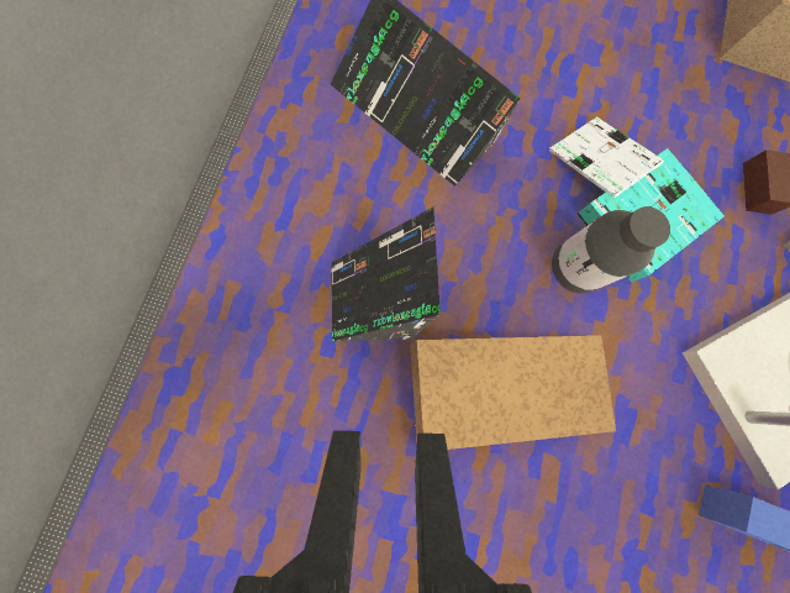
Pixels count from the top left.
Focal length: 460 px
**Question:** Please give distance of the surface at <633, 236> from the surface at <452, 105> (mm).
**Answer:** 188

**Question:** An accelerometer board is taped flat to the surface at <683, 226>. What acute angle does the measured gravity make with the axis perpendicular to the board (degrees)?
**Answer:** 0

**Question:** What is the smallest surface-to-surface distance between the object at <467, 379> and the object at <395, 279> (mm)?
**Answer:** 5

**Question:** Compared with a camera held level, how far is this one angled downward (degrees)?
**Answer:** 77

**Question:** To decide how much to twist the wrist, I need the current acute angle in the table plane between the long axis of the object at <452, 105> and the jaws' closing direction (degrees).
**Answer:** 38

